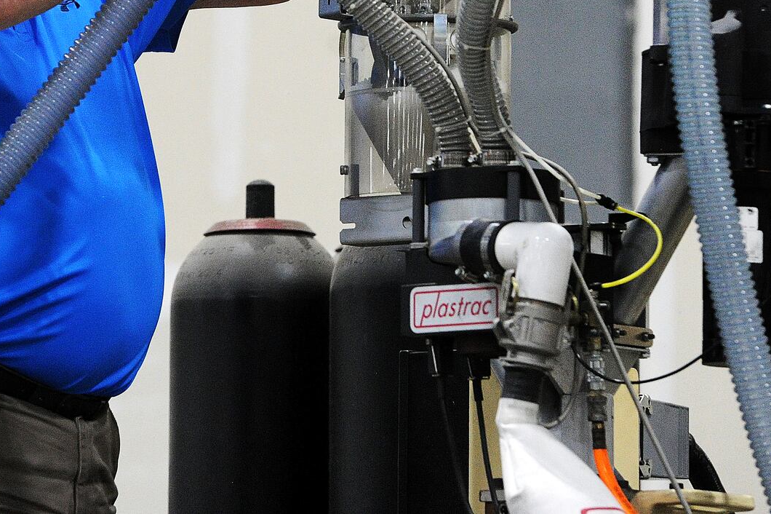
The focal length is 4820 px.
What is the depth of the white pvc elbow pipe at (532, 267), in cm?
471.4
